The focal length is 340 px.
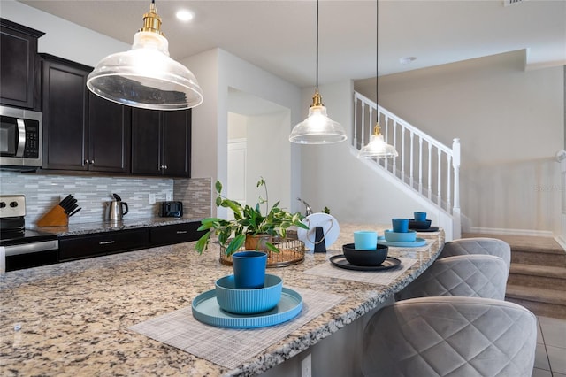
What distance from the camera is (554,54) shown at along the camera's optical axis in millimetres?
4066

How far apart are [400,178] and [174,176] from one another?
3337 millimetres

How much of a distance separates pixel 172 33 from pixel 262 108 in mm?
1770

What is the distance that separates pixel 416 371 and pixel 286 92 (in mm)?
4436

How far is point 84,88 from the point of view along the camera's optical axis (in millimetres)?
3023

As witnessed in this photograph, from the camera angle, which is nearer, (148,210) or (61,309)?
(61,309)

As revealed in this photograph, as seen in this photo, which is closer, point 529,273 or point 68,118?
point 68,118

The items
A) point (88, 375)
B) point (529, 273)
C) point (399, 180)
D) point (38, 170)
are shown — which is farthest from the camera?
point (399, 180)

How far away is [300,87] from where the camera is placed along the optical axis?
527cm

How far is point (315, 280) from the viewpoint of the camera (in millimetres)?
1143

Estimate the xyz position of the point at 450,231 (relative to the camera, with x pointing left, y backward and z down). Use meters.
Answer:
(-2.03, -4.09, 0.52)

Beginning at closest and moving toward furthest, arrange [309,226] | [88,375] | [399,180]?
[88,375] → [309,226] → [399,180]

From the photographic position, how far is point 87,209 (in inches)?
131

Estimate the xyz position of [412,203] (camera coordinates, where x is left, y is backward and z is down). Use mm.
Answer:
(-1680, -4371, 201)

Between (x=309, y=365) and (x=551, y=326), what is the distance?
293 centimetres

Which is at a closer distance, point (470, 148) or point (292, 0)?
point (292, 0)

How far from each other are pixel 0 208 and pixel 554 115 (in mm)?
6152

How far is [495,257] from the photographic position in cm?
162

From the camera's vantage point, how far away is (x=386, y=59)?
13.6 feet

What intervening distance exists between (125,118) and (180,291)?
2.84 metres

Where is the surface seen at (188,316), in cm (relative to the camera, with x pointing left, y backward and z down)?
(23, -81, 31)

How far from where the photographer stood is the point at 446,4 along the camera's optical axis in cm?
290

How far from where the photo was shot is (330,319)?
0.79 m
